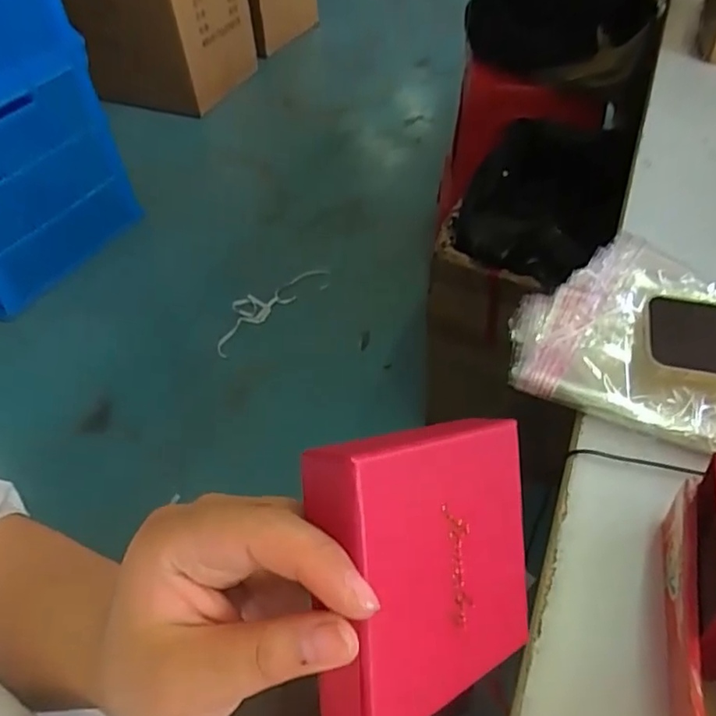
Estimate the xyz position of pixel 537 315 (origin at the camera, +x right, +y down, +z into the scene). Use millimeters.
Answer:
(150, -33, 505)

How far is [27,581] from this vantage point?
0.296 m

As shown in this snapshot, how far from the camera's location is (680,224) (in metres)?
0.631

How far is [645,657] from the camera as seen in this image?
0.330m

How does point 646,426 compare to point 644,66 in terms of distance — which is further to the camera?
point 644,66

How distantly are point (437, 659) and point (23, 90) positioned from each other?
192.0 centimetres

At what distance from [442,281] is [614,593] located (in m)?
0.808

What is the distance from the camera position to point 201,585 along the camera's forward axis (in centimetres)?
18.9

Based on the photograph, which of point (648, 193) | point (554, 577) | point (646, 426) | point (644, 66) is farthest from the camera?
point (644, 66)

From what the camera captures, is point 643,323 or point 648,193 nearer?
point 643,323

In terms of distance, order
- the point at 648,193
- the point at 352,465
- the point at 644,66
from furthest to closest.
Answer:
the point at 644,66
the point at 648,193
the point at 352,465

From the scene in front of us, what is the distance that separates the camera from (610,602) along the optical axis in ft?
1.162

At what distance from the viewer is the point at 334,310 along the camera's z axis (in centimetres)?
192.1

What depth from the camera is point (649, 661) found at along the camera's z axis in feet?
1.079

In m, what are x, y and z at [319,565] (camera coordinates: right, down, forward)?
(-0.010, 0.057, 0.163)

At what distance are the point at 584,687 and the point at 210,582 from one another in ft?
0.809

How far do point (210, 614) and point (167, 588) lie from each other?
16mm

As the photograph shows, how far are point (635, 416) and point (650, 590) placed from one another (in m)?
0.130

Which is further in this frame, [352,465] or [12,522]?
[12,522]

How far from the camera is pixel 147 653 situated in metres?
0.186

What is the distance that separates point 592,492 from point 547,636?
0.358ft

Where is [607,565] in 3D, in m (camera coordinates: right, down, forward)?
(0.159, 0.132, 0.370)

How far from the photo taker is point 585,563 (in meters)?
0.374
